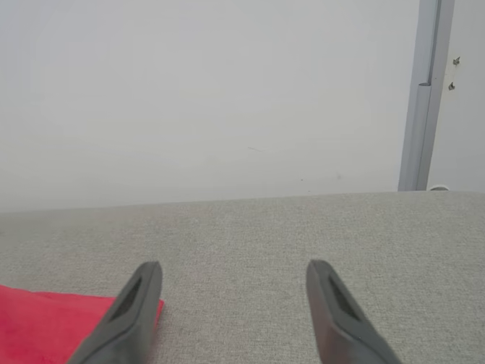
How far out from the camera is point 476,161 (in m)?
0.654

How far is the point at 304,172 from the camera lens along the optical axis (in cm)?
65.7

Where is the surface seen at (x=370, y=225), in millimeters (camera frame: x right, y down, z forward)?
(140, 48, 399)

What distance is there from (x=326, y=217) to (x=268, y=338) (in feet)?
0.624

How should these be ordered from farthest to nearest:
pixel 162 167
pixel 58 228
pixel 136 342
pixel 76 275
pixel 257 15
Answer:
pixel 162 167 > pixel 257 15 > pixel 58 228 > pixel 76 275 > pixel 136 342

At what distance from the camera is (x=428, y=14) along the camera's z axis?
0.556m

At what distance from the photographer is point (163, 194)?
689 mm

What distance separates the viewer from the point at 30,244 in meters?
0.419

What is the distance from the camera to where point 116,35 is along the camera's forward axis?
0.573 m

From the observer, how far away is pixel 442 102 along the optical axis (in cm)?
62.2

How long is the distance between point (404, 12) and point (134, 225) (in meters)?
0.491

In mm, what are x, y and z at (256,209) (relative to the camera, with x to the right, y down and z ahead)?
(16, 35, 448)

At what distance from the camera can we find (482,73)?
60.0 centimetres

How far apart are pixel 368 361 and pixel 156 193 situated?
646 mm

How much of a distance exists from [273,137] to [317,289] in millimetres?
551

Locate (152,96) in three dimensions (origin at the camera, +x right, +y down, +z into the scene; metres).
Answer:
(-0.155, -0.145, 0.613)

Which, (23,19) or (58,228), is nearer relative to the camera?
(58,228)

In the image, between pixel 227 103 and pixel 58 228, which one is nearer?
pixel 58 228

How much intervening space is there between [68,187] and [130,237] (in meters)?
0.358

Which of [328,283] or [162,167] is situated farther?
[162,167]

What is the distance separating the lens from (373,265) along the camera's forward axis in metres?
0.332

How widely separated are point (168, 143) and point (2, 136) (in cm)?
31.4

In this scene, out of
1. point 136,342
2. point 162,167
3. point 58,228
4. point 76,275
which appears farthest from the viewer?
point 162,167
